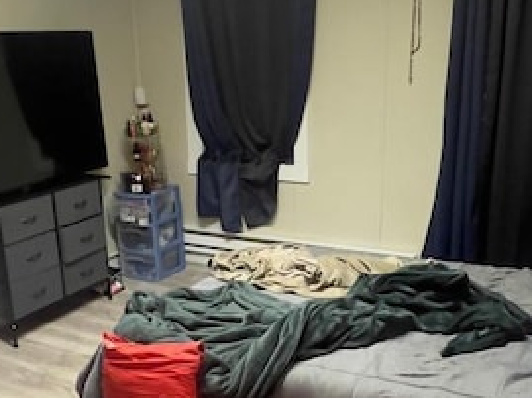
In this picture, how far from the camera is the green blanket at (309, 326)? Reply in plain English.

Seen from the camera, the green blanket at (309, 326) lies at a depth of 7.0 feet.

